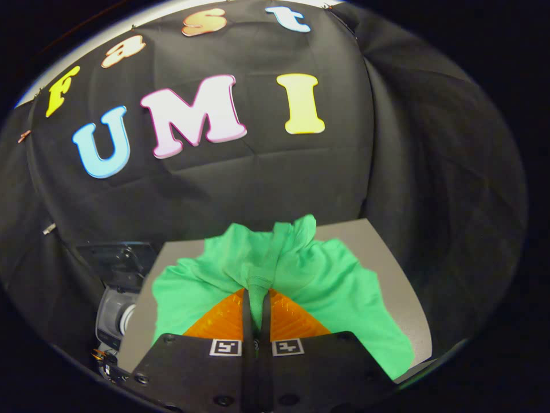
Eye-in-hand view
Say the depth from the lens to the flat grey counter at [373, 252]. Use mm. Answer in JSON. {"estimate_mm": 253}
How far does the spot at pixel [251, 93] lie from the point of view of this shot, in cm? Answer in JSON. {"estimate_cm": 56.5}
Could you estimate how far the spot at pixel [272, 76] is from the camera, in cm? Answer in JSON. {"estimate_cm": 54.1}
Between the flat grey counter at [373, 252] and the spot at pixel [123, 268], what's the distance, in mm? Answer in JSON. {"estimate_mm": 545}
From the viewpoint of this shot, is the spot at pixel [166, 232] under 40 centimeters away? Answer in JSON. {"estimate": false}
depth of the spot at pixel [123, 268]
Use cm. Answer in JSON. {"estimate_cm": 33.2}
